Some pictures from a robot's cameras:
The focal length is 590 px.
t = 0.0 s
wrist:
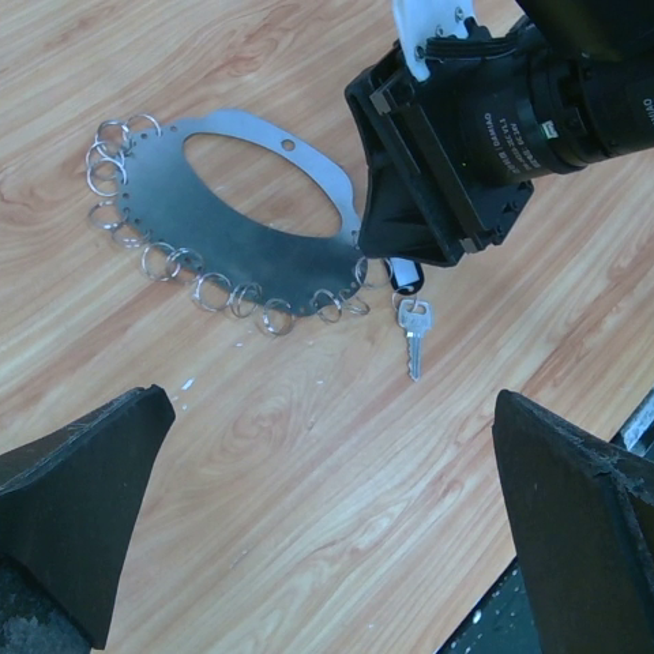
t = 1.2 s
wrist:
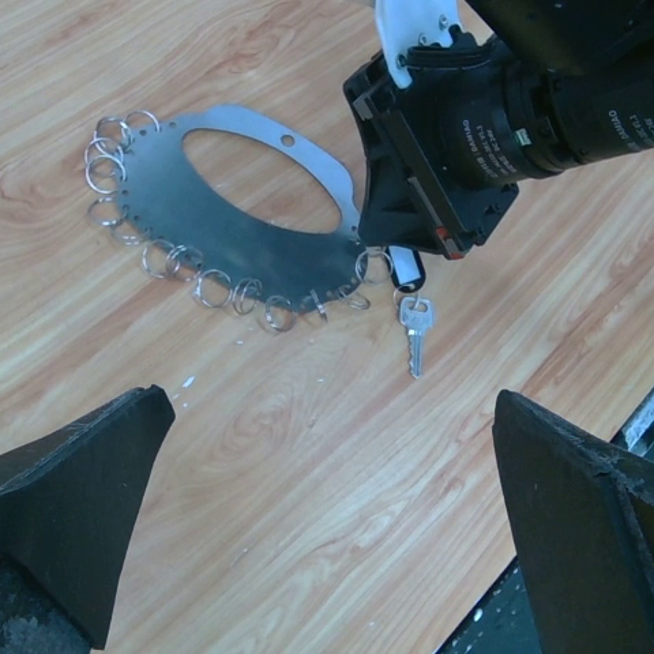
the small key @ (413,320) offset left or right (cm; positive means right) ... 5.6
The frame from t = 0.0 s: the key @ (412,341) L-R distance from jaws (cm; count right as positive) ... 5.5
